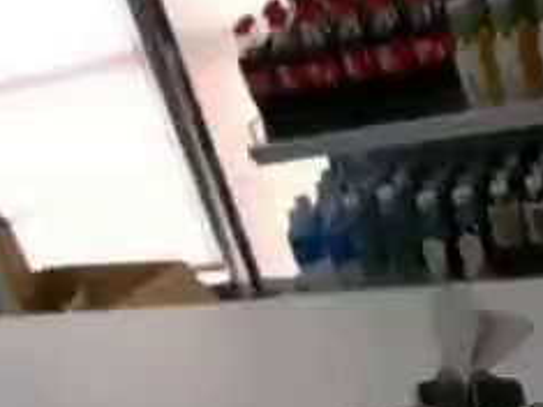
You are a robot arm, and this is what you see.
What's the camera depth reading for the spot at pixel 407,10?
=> 1.31m.
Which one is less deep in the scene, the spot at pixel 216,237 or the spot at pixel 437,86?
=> The spot at pixel 437,86.
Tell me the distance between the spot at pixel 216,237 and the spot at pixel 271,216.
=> 0.20m.
